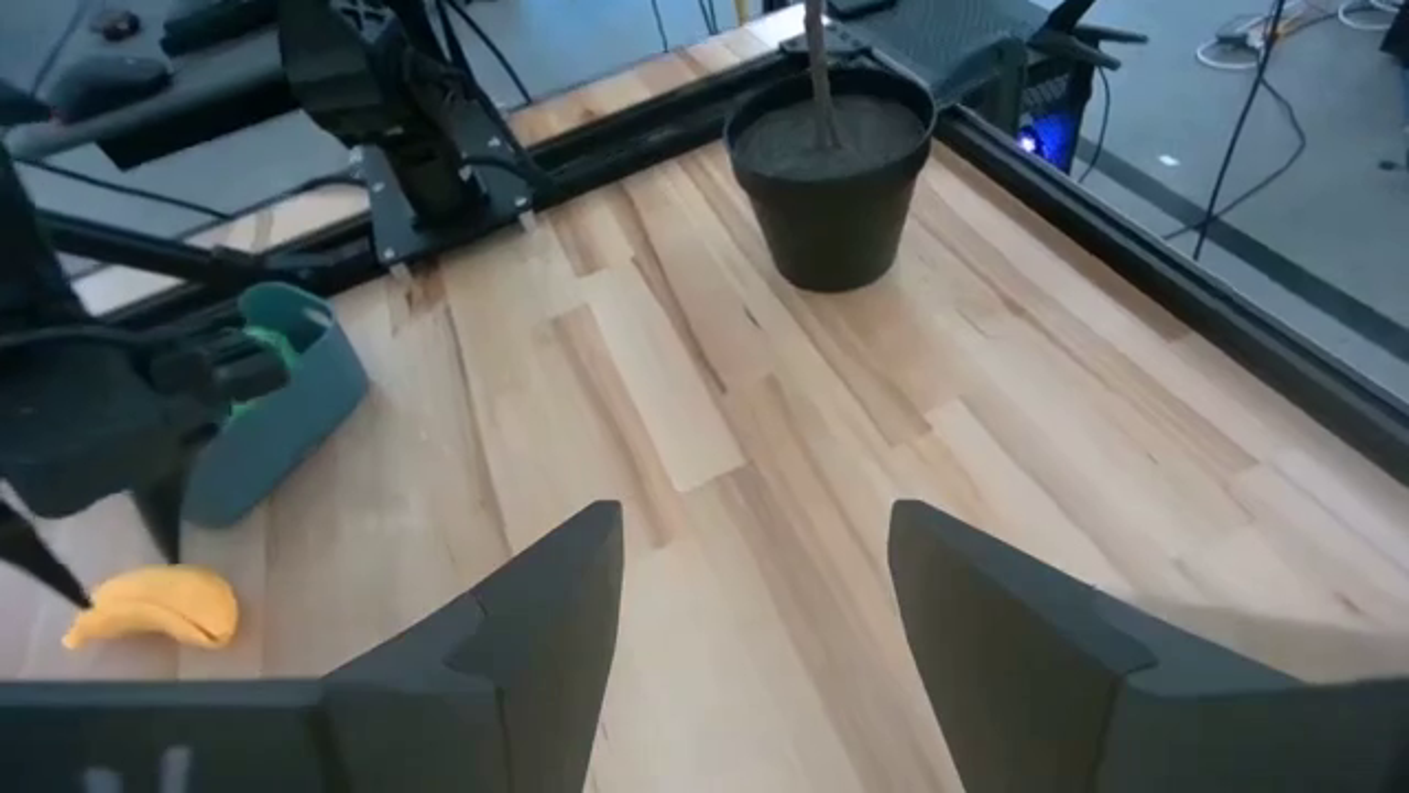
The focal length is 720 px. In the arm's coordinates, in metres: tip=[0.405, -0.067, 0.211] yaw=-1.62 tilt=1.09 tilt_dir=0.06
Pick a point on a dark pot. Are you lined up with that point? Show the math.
Dark pot: at (828, 216)
Where the gripper would land if lowered vertically: below the picture
Error right in the picture ≈ 0.031 m
Error up in the picture ≈ 0.281 m
Picture right, in the arm's axes = (cos(yaw), sin(yaw)) = (cos(-1.62), sin(-1.62)) = (-0.049, -0.999)
Picture up, in the arm's axes = (-sin(yaw), cos(yaw)) = (0.999, -0.049)
Move = error right × picture right + error up × picture up = 0.031 × (-0.049, -0.999) + 0.281 × (0.999, -0.049) = (0.279, -0.045) m
New position = tip + move = (0.405, -0.067) + (0.279, -0.045) = (0.684, -0.112) m
Length of the move = √(0.279² + (-0.045)²) = 0.283 m
Lined up (within 0.02 m)? 0.283 ≥ 0.02, so no
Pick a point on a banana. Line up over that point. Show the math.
Banana: at (172, 598)
Where the gripper would land if lowered vertically: below the picture
Error right in the picture ≈ -0.331 m
Error up in the picture ≈ 0.108 m
Picture right, in the arm's axes = (cos(yaw), sin(yaw)) = (cos(-1.62), sin(-1.62)) = (-0.049, -0.999)
Picture up, in the arm's axes = (-sin(yaw), cos(yaw)) = (0.999, -0.049)
Move = error right × picture right + error up × picture up = -0.331 × (-0.049, -0.999) + 0.108 × (0.999, -0.049) = (0.124, 0.325) m
New position = tip + move = (0.405, -0.067) + (0.124, 0.325) = (0.529, 0.258) m
Length of the move = √(0.124² + 0.325²) = 0.348 m
Lined up to begin with (within 0.02 m)? 0.348 ≥ 0.02, so no
